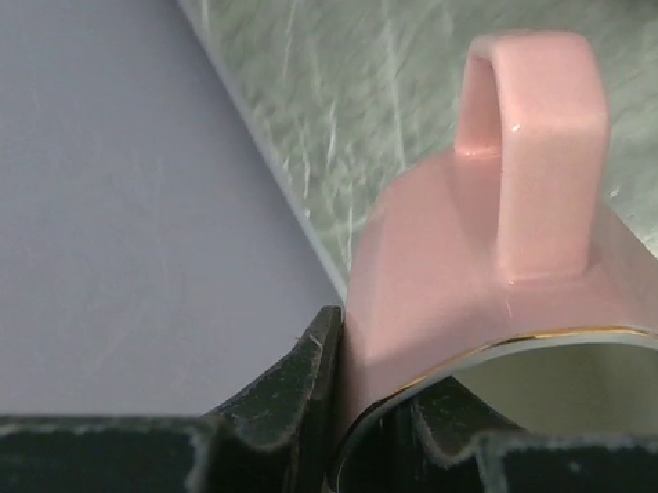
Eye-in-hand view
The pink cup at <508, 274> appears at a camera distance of 8.8 cm.
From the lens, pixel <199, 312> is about 33.8 cm away.
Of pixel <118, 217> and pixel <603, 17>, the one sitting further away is pixel <118, 217>.
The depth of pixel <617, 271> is 8.9 cm.
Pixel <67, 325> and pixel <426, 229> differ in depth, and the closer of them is pixel <426, 229>.
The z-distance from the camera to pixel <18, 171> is 28.5 cm.
